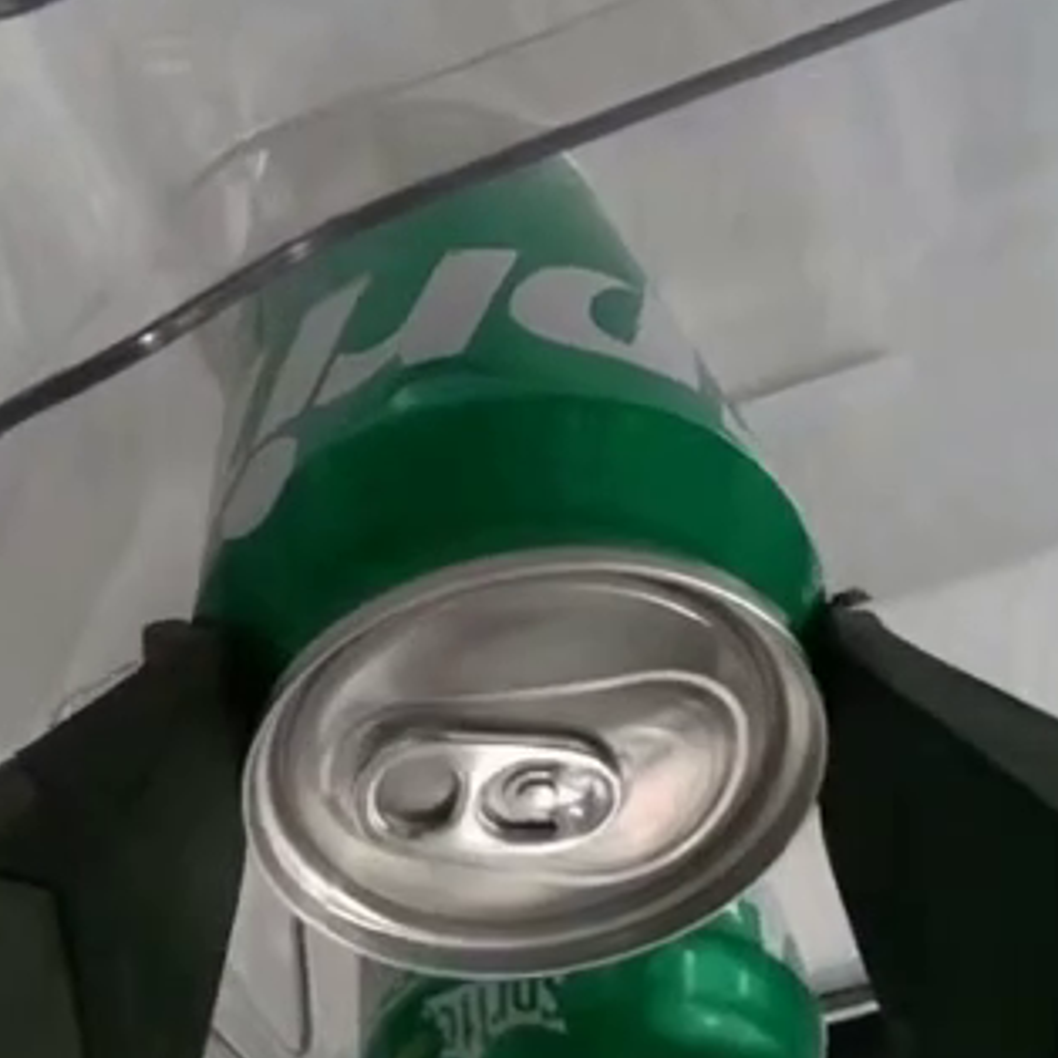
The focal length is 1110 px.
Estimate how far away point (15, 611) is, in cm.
23.5
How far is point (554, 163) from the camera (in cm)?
19.4
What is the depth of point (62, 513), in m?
0.224
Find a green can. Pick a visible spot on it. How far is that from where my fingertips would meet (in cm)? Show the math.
Where the fingertips would meet: at (537, 663), depth ≈ 10.9 cm
Green can: at (517, 567), depth ≈ 8.9 cm
Ahead = object depth - fingertip depth = 8.9 - 10.9 = -2.0 cm
Right of the fingertips ≈ -0.4 cm
Down from the fingertips ≈ -1.1 cm
Distance = √(ahead² + right² + down²) = √((-2.0)² + (-0.4)² + (-1.1)²) = 2.3 cm
